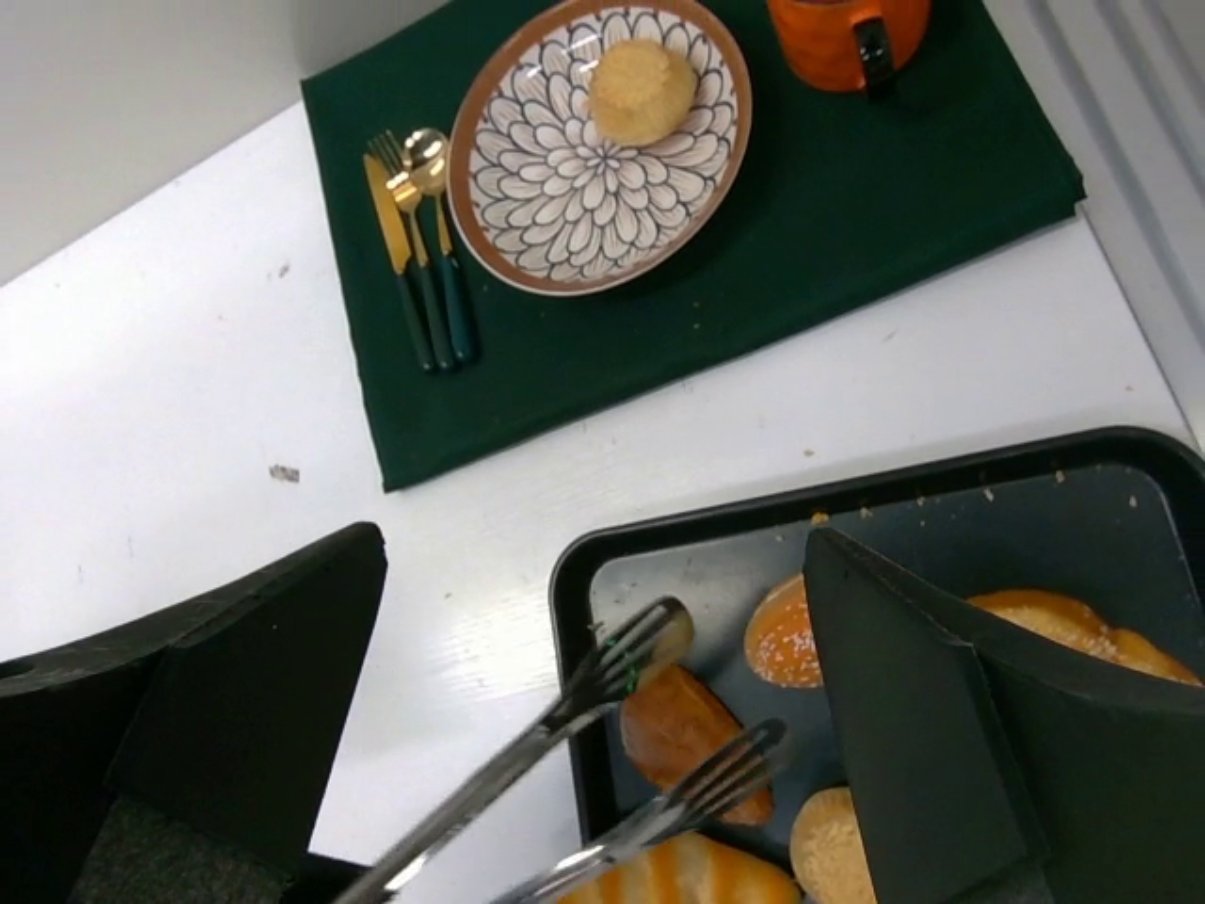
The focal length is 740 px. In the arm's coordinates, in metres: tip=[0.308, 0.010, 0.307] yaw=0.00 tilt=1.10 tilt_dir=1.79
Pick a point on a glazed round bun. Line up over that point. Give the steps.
Glazed round bun: pixel (780, 641)
Spot straight below the gripper: (813, 572)
Offset right in the picture: about -0.011 m
Offset up in the picture: about -0.035 m
Picture right, in the arm's axes = (cos(yaw), sin(yaw)) = (cos(0.00), sin(0.00)) = (1.000, 0.000)
Picture up, in the arm's axes = (-sin(yaw), cos(yaw)) = (0.000, 1.000)
Move = offset right * picture right + offset up * picture up = -0.011 * (1.000, 0.000) + (-0.035) * (0.000, 1.000) = (-0.011, -0.035) m
Target = tip + move = (0.308, 0.010) + (-0.011, -0.035) = (0.297, -0.025) m
Length of the move = sqrt((-0.011)^2 + (-0.035)^2) = 0.037 m
Lined up already (within 0.02 m)? 0.037 >= 0.02, so no
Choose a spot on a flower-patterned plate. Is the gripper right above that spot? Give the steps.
Flower-patterned plate: pixel (567, 211)
Spot straight below the gripper: (813, 572)
Offset right in the picture: about -0.146 m
Offset up in the picture: about 0.235 m
Picture right, in the arm's axes = (cos(yaw), sin(yaw)) = (cos(0.00), sin(0.00)) = (1.000, 0.000)
Picture up, in the arm's axes = (-sin(yaw), cos(yaw)) = (0.000, 1.000)
Move = offset right * picture right + offset up * picture up = -0.146 * (1.000, 0.000) + 0.235 * (0.000, 1.000) = (-0.146, 0.235) m
Target = tip + move = (0.308, 0.010) + (-0.146, 0.235) = (0.162, 0.245) m
Length of the move = sqrt((-0.146)^2 + 0.235^2) = 0.277 m
Lined up (within 0.02 m)? 0.277 >= 0.02, so no
